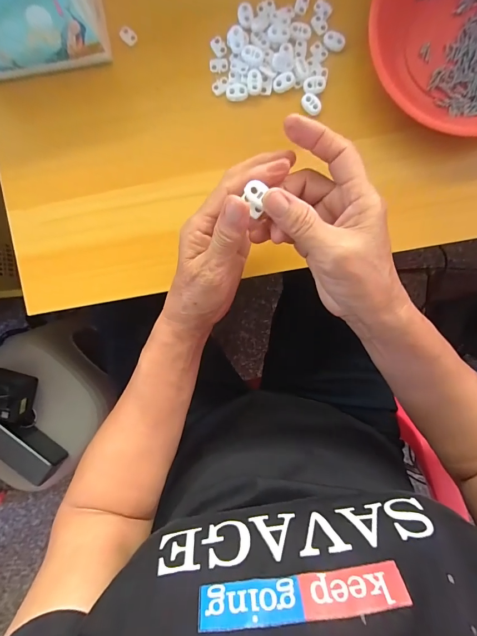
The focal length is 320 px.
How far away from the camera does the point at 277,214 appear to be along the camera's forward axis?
0.226 meters

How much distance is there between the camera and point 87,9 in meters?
0.287

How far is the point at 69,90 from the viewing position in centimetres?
32.7

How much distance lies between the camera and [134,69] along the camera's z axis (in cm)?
32.9

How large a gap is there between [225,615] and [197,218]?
247mm

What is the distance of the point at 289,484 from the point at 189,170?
0.317 meters

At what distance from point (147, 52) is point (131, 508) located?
45.1 centimetres

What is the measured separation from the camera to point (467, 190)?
0.355 m

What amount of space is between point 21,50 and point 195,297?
0.943ft

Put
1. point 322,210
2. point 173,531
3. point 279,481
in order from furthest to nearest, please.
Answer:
point 279,481 > point 322,210 > point 173,531

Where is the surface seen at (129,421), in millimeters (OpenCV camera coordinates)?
(-98, 94, 289)

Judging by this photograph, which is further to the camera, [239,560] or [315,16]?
[315,16]

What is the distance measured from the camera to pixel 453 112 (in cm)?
32.4

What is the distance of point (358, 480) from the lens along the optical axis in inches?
10.93

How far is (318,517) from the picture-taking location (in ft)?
0.687

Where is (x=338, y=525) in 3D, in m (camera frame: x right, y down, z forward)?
(0.063, 0.131, 0.203)

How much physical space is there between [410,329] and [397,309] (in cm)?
2.0

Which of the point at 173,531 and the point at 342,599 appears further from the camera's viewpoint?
the point at 173,531

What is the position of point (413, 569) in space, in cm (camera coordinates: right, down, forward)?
(9.6, 13.7, 17.4)

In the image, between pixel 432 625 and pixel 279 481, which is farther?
pixel 279 481

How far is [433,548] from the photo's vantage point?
181 millimetres

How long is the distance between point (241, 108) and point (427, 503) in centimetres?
37.9

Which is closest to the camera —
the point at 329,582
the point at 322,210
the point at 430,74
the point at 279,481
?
the point at 329,582
